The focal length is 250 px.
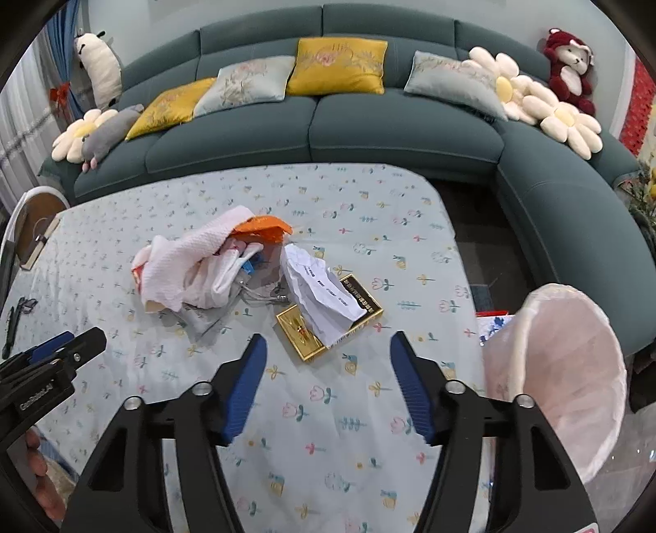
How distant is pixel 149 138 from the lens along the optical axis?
805mm

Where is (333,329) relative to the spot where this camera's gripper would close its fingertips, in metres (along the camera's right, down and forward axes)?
(0.002, 0.009, 0.083)

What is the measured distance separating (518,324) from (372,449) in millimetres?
189

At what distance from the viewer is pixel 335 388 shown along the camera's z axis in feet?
0.70

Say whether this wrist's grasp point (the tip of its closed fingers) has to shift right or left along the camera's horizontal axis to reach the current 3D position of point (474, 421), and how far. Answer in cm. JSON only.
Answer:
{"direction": "right", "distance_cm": 4.1}

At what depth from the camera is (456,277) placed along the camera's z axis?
0.900 ft

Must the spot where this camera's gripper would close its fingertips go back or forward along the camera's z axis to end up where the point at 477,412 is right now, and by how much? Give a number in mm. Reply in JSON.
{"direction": "back", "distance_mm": 70}

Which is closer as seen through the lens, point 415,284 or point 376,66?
point 415,284

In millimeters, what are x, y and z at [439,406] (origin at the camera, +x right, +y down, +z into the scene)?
(34, 41, 67)

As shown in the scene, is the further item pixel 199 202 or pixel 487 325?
pixel 487 325

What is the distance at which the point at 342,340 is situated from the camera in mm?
240

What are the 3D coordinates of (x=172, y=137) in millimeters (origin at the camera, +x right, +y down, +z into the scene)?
(-632, -556, 768)

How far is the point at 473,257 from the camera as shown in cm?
83.7

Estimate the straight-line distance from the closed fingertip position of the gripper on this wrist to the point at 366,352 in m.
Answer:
0.11

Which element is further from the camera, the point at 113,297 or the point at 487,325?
the point at 487,325

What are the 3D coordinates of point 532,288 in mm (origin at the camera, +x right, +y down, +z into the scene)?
(771, 50, 740)

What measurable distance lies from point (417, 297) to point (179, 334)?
0.882 ft

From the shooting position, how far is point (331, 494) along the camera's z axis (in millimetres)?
154

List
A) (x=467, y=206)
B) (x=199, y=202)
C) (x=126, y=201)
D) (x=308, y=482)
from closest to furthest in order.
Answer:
(x=308, y=482) → (x=199, y=202) → (x=126, y=201) → (x=467, y=206)

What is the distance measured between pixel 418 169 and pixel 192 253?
798 mm

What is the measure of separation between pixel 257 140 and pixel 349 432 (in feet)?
2.76

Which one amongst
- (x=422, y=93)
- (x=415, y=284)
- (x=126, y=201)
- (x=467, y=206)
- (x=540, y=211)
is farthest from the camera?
(x=467, y=206)

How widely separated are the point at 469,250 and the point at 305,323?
84.7cm

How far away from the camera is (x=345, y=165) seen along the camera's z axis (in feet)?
1.39

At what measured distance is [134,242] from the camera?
1.130 feet

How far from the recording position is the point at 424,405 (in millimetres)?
71

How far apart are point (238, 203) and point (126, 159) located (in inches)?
37.12
